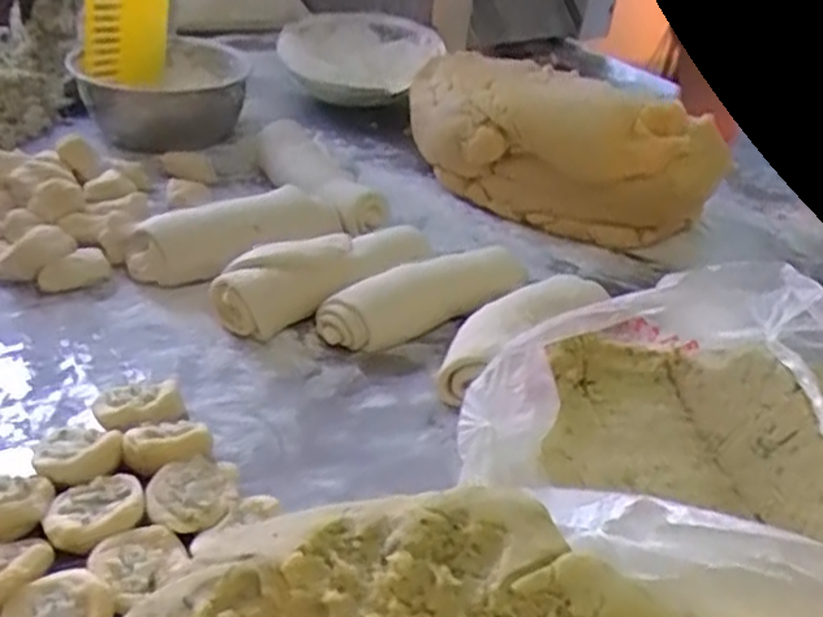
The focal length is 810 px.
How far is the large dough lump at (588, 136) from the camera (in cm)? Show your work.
Endpoints: (409, 92), (722, 178)
Physical size ≈ 33.3 cm
Size in the image = √((722 − 409)² + (178 − 92)²) = 325 px
Distance from the camera = focal length × physical size / size in the image = 810 × 33.3 / 325 = 83.0 cm
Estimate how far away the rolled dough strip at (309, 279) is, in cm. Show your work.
Endpoints: (222, 325), (414, 227)
Physical size ≈ 17.8 cm
Size in the image = √((414 − 222)² + (325 − 227)²) = 216 px
Distance from the camera = focal length × physical size / size in the image = 810 × 17.8 / 216 = 66.8 cm
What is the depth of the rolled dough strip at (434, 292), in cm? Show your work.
Endpoints: (320, 337), (517, 259)
Physical size ≈ 17.3 cm
Size in the image = √((517 − 320)² + (337 − 259)²) = 212 px
Distance from the camera = focal length × physical size / size in the image = 810 × 17.3 / 212 = 66.1 cm
